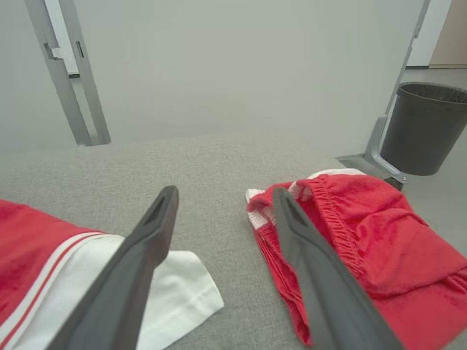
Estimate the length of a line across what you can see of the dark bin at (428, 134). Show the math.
True span ≈ 37.9 cm
Endpoints: (417, 175), (443, 84)
Span in pixels = √((443 − 417)² + (175 − 84)²) = 95 px
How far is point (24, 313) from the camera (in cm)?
14.7
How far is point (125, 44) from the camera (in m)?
0.558
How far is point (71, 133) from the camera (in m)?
0.659
